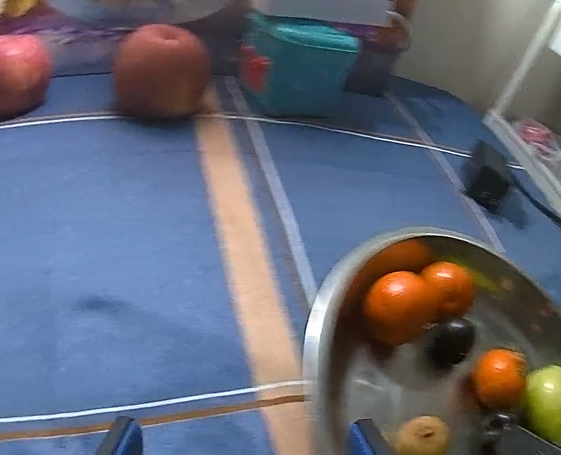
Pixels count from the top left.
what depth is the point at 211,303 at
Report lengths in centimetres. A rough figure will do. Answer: Roughly 20 centimeters
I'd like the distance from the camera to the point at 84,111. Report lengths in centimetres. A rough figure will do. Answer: Roughly 29 centimeters
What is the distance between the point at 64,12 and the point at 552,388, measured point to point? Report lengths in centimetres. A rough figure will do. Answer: Roughly 47 centimeters
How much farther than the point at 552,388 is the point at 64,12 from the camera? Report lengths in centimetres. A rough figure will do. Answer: Roughly 10 centimeters
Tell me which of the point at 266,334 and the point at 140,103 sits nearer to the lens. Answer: The point at 266,334
